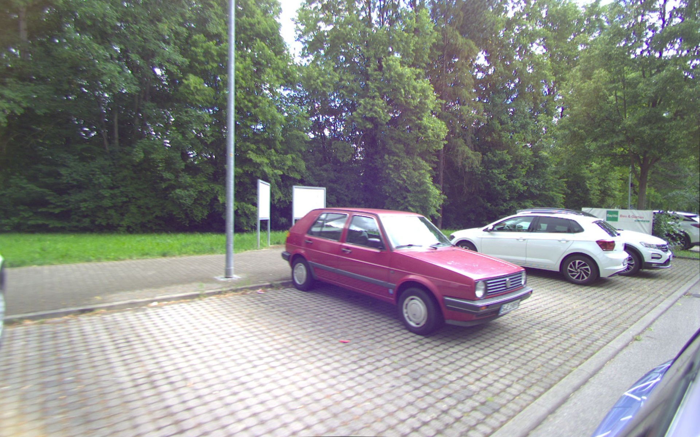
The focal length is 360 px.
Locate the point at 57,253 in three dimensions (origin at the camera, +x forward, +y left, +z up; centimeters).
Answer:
(774, 615, -80)

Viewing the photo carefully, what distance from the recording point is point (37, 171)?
19329mm

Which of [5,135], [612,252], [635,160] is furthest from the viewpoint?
[5,135]

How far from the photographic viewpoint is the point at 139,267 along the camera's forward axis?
696cm

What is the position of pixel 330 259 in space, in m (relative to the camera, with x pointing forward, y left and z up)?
(5.56, 0.23, -0.66)

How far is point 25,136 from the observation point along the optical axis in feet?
64.2

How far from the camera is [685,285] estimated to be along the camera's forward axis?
7.73 metres

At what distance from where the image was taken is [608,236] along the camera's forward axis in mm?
7386

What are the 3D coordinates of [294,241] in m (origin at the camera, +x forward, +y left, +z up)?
(6.41, 0.90, -0.46)

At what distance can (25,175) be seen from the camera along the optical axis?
64.6 ft

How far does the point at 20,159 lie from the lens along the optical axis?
1971cm

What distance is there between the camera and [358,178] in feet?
81.5

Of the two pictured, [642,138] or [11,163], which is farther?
[11,163]

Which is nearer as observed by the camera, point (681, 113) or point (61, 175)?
point (681, 113)

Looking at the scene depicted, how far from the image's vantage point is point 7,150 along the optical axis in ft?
65.8

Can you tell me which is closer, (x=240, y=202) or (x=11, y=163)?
(x=240, y=202)

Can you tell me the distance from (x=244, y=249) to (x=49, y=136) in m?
17.3

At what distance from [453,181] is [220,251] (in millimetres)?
20761

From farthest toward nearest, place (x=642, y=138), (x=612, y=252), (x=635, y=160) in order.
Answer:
(x=635, y=160) > (x=642, y=138) > (x=612, y=252)

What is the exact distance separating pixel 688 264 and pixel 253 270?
1277 cm

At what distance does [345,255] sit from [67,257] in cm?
630

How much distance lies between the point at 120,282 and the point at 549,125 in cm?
1785

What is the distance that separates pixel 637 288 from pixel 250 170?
52.3 ft
